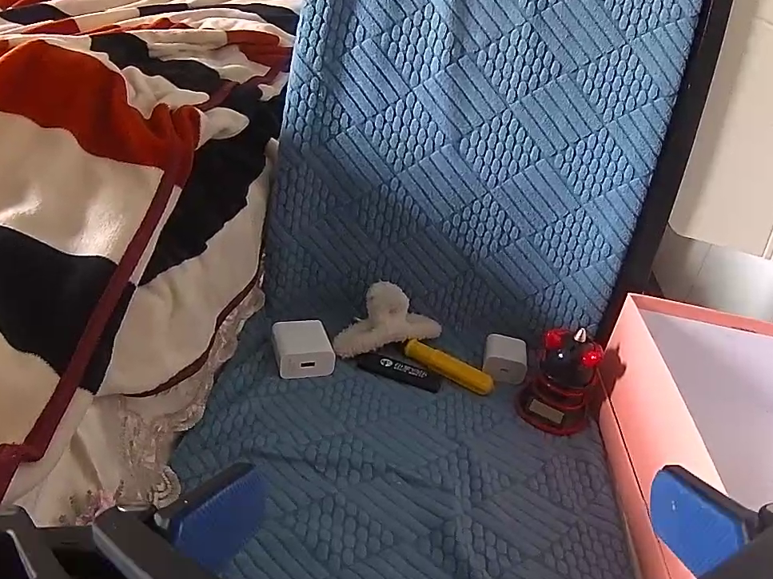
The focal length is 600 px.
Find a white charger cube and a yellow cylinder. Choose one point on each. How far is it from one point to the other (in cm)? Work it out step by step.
White charger cube: at (303, 348), depth ≈ 53.5 cm
Yellow cylinder: at (447, 366), depth ≈ 58.5 cm
Offset across the image ≈ 13.2 cm
Depth offset = 58.5 - 53.5 = 5.0 cm
Distance = √(offset across the image² + depth offset²) = √(13.2² + 5.0²) = 14.1 cm
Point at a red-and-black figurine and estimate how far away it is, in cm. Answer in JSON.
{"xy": [561, 376], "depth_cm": 55.1}
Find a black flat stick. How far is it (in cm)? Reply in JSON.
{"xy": [401, 374], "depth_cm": 56.8}
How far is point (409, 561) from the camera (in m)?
0.404
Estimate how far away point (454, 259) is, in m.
0.599
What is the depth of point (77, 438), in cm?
28.2
